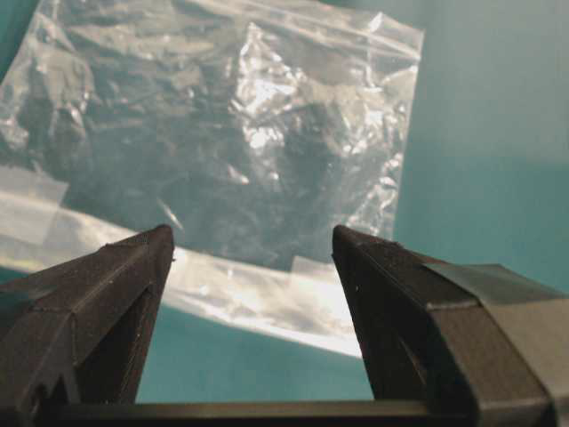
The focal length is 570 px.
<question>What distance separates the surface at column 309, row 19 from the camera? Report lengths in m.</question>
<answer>~0.339 meters.</answer>
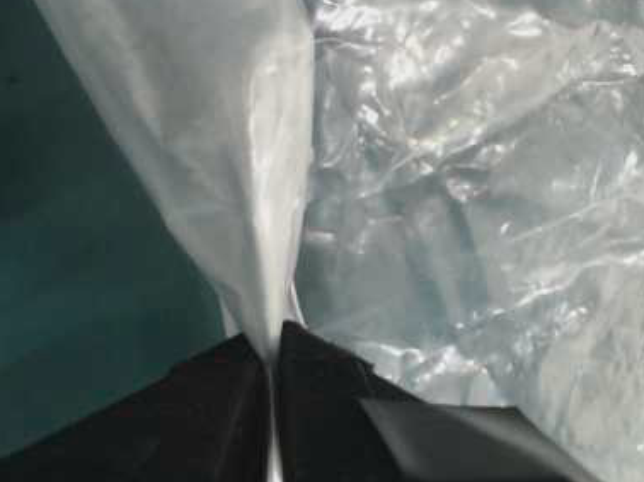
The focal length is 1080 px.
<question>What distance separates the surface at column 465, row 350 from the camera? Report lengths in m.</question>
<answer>~0.196 meters.</answer>
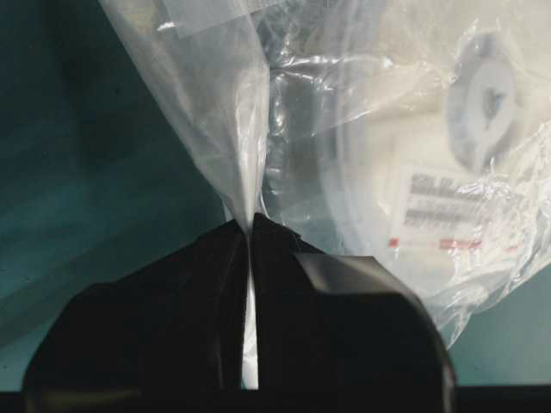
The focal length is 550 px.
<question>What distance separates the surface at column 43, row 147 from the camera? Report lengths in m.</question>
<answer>~0.125 meters.</answer>
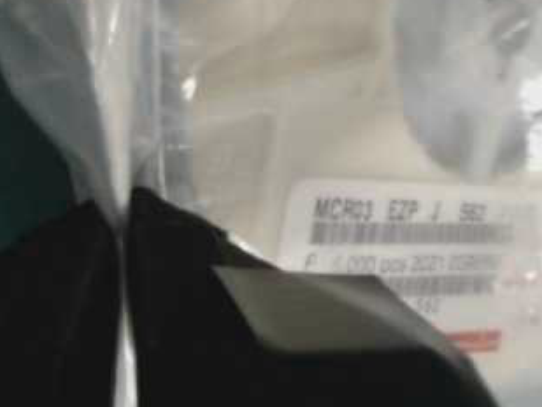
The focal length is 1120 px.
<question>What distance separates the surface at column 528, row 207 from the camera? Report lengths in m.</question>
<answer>~0.222 meters.</answer>
